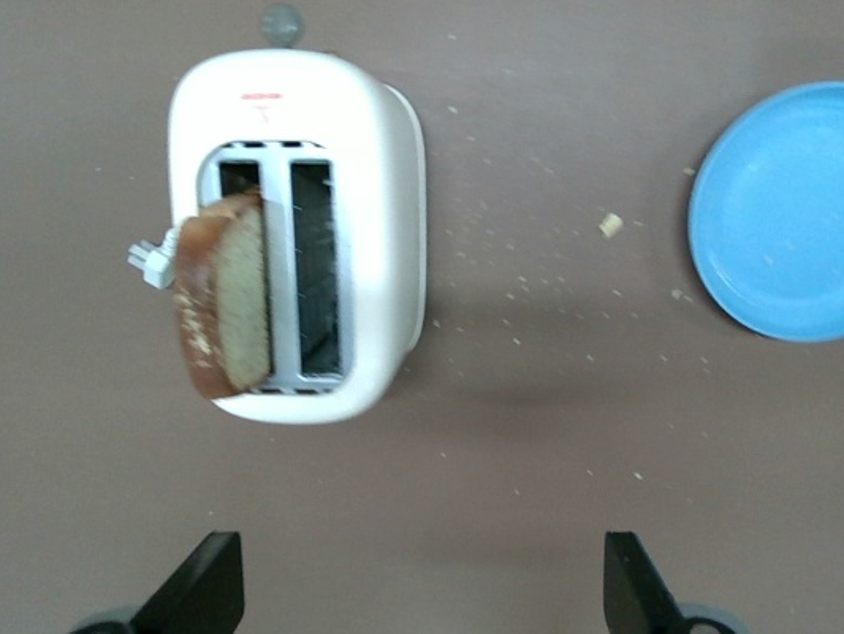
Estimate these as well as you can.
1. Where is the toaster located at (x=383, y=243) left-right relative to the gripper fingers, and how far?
0.037 meters left.
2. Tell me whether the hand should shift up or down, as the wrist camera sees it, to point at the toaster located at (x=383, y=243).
Up.
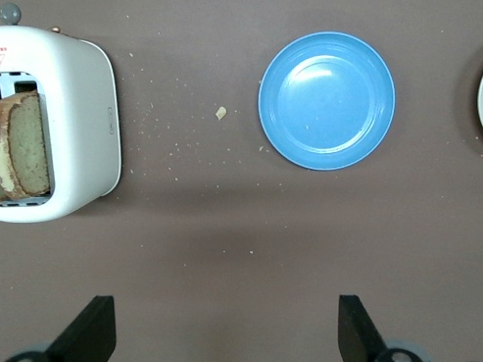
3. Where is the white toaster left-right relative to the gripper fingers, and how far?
0.190 meters left.
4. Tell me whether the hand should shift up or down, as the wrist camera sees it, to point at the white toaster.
Up.
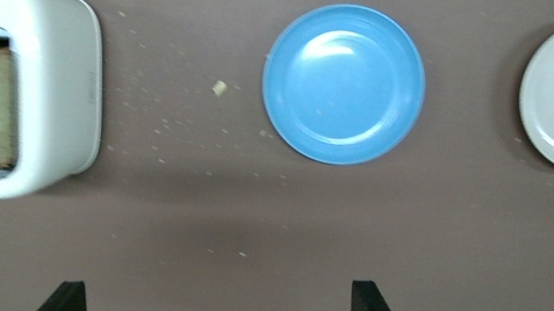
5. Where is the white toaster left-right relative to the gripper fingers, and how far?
0.188 meters left.
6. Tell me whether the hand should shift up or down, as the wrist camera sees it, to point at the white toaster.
Up.
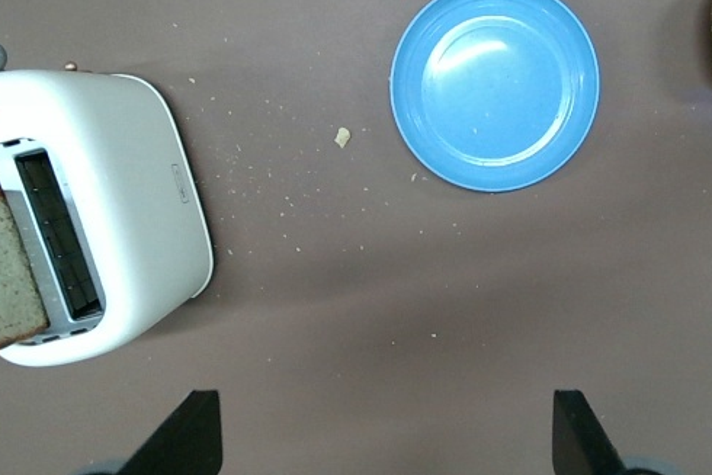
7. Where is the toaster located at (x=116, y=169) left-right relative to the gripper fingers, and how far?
0.224 meters left.
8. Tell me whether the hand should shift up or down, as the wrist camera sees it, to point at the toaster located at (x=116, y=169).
Up.
